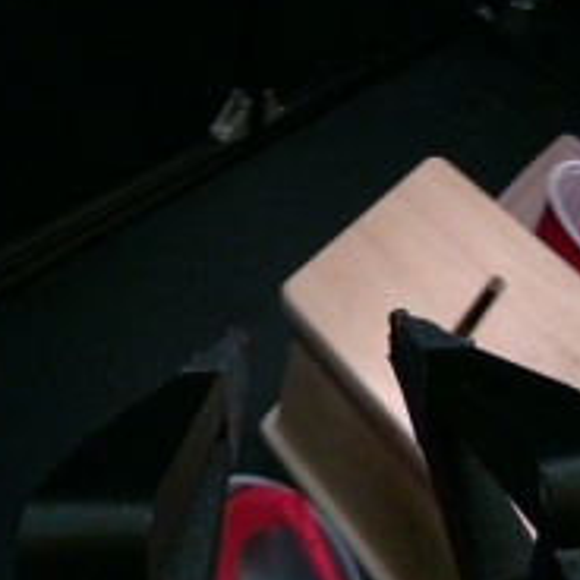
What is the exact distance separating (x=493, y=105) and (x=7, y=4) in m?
0.582

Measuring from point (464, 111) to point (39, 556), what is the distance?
67.4 cm

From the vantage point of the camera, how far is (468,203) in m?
0.328

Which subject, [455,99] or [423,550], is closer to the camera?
[423,550]

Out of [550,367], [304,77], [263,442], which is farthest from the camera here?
[304,77]

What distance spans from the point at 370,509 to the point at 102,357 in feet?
0.731

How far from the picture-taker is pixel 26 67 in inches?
14.20

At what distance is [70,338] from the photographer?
0.396 metres

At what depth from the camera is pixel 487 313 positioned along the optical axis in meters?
0.281

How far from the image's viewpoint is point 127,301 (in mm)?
421

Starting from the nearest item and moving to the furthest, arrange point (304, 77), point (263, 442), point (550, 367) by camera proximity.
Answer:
point (550, 367)
point (263, 442)
point (304, 77)

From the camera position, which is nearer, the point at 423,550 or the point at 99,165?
the point at 423,550

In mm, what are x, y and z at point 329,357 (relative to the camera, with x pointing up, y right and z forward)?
(-27, 21, 262)

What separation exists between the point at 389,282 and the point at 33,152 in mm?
294

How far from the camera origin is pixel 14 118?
371 mm

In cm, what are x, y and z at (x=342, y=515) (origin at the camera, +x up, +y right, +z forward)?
(-11.2, 3.5, 33.0)

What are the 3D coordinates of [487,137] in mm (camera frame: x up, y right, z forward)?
(149, 256, 624)

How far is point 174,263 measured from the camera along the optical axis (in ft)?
1.471

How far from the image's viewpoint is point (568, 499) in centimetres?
6.1

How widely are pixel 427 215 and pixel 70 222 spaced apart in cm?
30.5

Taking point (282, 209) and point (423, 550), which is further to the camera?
point (282, 209)

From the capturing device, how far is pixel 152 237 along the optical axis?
460mm

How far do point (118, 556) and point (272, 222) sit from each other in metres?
0.435
